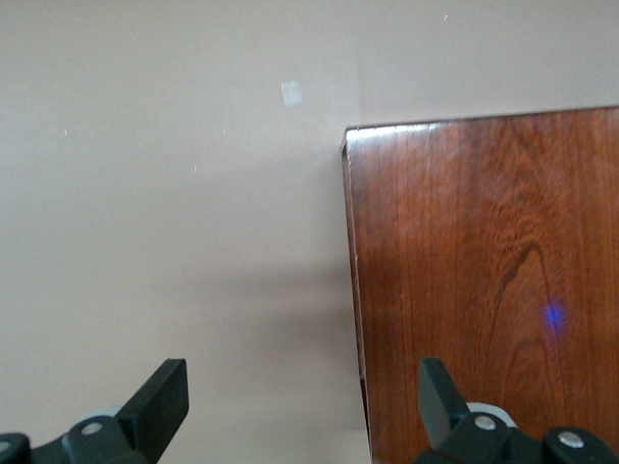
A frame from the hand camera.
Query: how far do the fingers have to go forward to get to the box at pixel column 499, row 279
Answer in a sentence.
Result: The forward offset of the box at pixel column 499, row 279 from the gripper's fingertips along the gripper's pointing direction is 18.8 centimetres.
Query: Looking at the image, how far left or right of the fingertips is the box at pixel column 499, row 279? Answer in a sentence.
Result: I need to move sideways to line up with the box at pixel column 499, row 279, and the move is 16.2 centimetres to the right.
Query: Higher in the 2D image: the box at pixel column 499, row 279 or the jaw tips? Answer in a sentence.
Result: In the 2D image, the box at pixel column 499, row 279 appears higher than the jaw tips.
